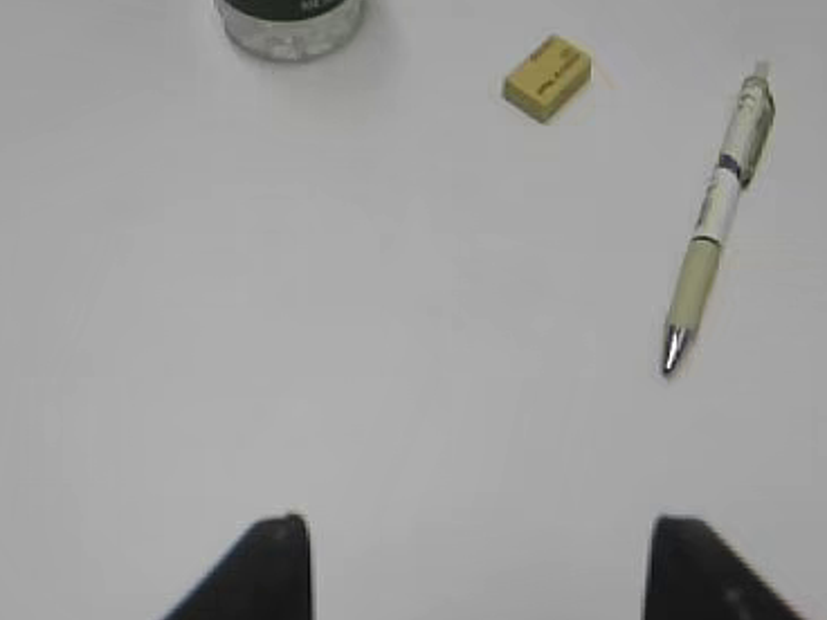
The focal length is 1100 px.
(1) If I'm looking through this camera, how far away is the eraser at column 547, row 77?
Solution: About 43.1 cm
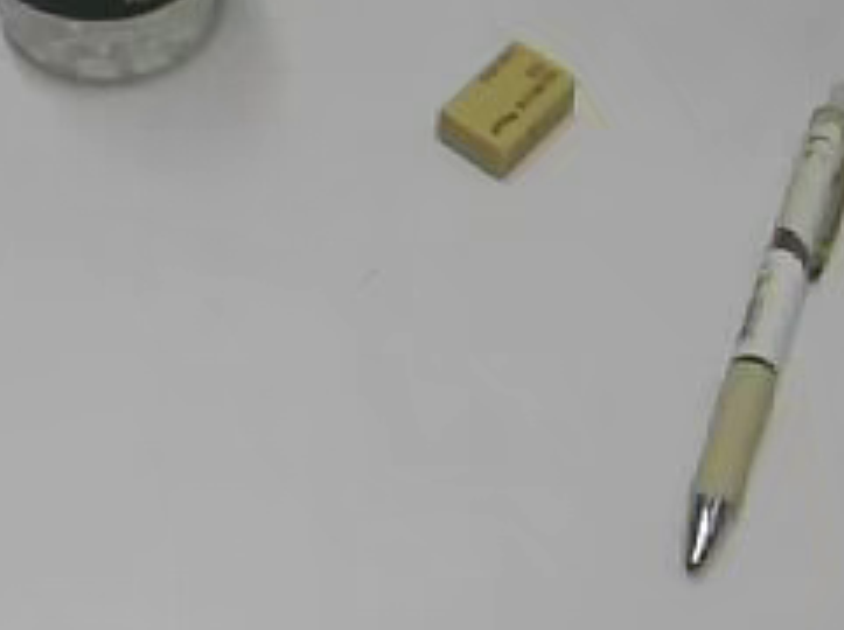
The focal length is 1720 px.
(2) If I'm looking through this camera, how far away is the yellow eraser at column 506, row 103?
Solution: About 43.2 cm
